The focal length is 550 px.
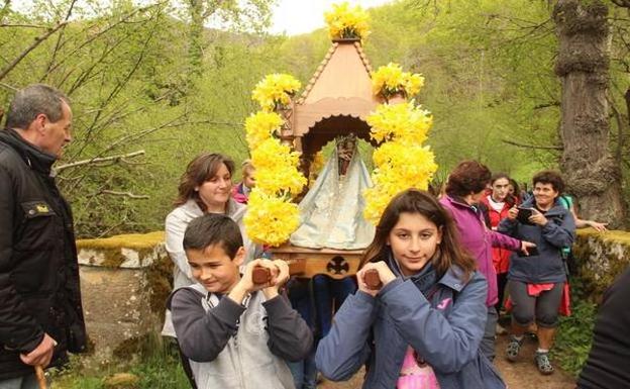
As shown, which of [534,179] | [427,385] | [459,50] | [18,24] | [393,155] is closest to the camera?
[427,385]

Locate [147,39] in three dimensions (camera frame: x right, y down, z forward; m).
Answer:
(-1.59, -1.47, 5.19)

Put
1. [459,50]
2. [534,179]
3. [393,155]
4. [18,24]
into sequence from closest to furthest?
[393,155], [18,24], [534,179], [459,50]

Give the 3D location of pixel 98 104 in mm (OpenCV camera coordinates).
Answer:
(-2100, -871, 5301)

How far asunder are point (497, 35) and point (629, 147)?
3403 millimetres

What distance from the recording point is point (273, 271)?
6.91 feet

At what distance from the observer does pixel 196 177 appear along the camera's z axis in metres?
3.42

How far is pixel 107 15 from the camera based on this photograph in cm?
500

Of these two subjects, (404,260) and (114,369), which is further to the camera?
(114,369)

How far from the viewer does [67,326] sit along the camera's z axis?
9.02ft

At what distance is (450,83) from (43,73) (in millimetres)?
14056

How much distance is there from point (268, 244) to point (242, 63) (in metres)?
9.56

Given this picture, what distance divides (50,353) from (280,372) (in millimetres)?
1127

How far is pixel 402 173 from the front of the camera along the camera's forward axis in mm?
3549

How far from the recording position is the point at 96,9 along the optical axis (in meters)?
5.00

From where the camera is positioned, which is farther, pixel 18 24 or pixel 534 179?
pixel 534 179

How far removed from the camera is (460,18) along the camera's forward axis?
9.52m

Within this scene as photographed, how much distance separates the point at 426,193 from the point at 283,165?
155 cm

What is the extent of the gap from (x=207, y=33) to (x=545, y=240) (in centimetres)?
937

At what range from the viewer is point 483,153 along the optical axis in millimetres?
16953

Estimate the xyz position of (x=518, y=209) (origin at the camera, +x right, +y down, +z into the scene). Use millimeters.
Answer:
(1835, 137, 4930)

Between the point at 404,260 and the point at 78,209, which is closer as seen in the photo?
the point at 404,260

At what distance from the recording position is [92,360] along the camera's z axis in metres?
4.25
